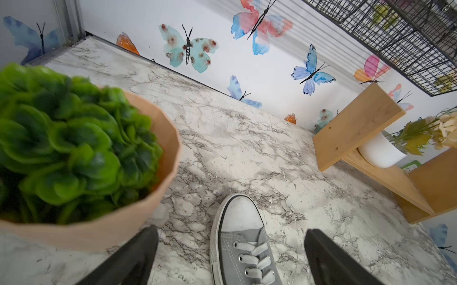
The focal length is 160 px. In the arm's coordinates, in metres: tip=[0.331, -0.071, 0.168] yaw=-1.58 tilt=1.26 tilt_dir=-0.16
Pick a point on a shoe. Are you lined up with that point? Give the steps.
Shoe: pixel (244, 251)
Where the gripper would land if it went straight down: (176, 273)
Offset right in the picture ~ 0.078 m
Offset up in the picture ~ 0.023 m
Picture right, in the arm's axes = (cos(yaw), sin(yaw)) = (cos(-1.58), sin(-1.58)) = (-0.009, -1.000)
Picture up, in the arm's axes = (-sin(yaw), cos(yaw)) = (1.000, -0.009)
Move = offset right * picture right + offset up * picture up = 0.078 * (-0.009, -1.000) + 0.023 * (1.000, -0.009) = (0.022, -0.078) m
New position = tip + move = (0.331, -0.071) + (0.022, -0.078) = (0.353, -0.149) m
Distance to move = sqrt(0.022**2 + (-0.078)**2) = 0.081 m
Lined up (within 0.02 m)? 0.081 >= 0.02, so no
